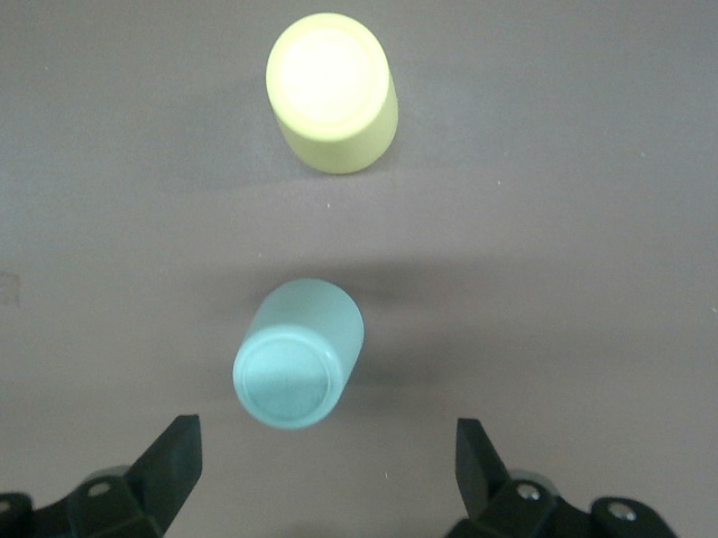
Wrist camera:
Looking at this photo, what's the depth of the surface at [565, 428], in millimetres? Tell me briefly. The surface at [565, 428] has a depth from the camera of 308mm.
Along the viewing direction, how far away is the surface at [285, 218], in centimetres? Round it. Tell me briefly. Along the camera's viewing axis, the surface at [285, 218] is 29cm out.
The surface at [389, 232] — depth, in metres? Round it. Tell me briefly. Relative to the camera, the surface at [389, 232] sits at a depth of 0.29m.
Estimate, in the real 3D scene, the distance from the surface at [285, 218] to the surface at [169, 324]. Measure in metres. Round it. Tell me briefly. The estimated distance from the surface at [169, 324] to the surface at [285, 218] is 0.11m.
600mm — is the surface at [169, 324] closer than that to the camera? yes
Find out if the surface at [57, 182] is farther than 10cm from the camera yes
